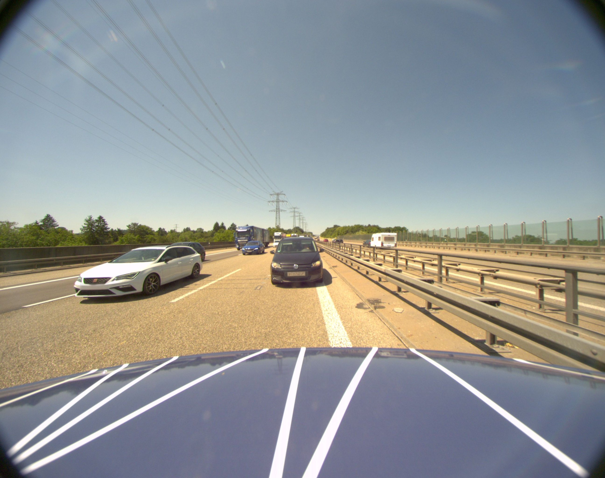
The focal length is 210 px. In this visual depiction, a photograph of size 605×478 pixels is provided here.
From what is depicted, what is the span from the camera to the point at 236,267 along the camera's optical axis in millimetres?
13268

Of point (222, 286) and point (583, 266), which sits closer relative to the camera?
point (222, 286)

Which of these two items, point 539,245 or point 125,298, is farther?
point 539,245

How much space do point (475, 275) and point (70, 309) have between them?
35.8 ft

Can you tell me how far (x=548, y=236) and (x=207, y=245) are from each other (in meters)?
43.7

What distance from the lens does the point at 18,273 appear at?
11.9 m

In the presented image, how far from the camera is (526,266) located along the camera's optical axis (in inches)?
543

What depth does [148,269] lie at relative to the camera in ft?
20.8

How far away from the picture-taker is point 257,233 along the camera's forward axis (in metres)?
38.1

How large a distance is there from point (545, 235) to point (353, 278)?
25.6m

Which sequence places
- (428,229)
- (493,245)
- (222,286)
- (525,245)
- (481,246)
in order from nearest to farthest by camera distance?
(222,286) → (525,245) → (493,245) → (481,246) → (428,229)

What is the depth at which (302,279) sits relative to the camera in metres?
6.47

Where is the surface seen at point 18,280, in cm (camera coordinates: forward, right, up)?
(1055, -1416, -193)

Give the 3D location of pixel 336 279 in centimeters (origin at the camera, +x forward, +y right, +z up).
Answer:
(840, 131, -152)

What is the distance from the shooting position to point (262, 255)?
21.6m

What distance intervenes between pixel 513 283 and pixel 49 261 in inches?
862

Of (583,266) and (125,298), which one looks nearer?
(125,298)

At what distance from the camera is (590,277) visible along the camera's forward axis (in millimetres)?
9690

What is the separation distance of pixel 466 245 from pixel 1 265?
44430mm

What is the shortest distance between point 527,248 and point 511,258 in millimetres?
5397

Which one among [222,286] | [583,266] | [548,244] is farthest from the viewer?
[548,244]

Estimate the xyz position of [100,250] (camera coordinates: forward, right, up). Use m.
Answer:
(17.55, -16.75, -0.76)

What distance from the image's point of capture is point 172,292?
23.2 feet
